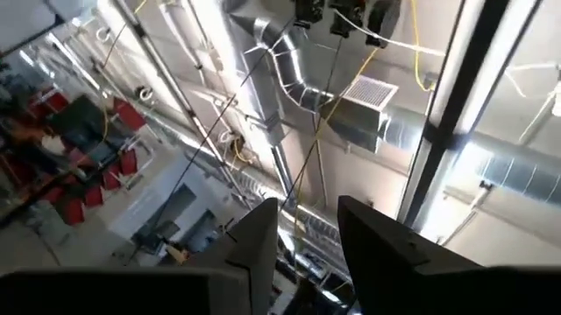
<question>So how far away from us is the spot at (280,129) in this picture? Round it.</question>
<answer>2.8 m</answer>
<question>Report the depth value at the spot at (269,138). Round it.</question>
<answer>2.7 m</answer>
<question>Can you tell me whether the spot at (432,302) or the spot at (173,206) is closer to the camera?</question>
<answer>The spot at (432,302)</answer>
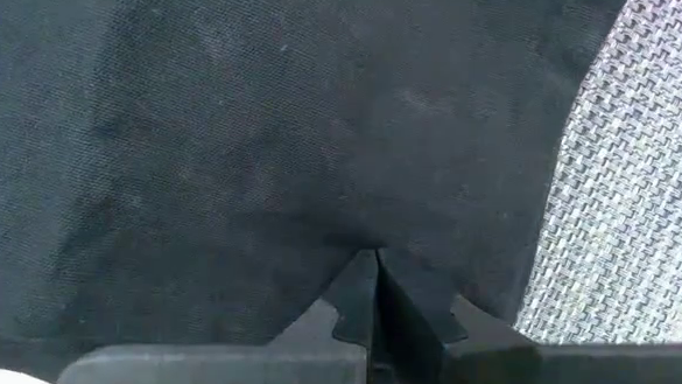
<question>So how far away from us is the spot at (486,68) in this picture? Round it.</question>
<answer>0.1 m</answer>
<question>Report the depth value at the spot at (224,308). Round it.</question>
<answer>0.1 m</answer>
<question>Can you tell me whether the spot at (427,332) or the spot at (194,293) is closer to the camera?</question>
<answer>The spot at (427,332)</answer>
